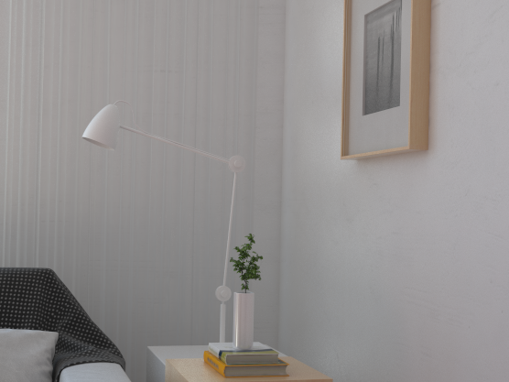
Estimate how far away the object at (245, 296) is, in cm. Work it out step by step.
Edges: (249, 234), (240, 350)
True size: about 29.0 cm
Apparent size = sqrt((249 - 240)^2 + (350 - 234)^2) = 116 px
Focal length: about 810 px
Distance = focal length * true size / apparent size = 810 * 29.0 / 116 = 202.5 cm
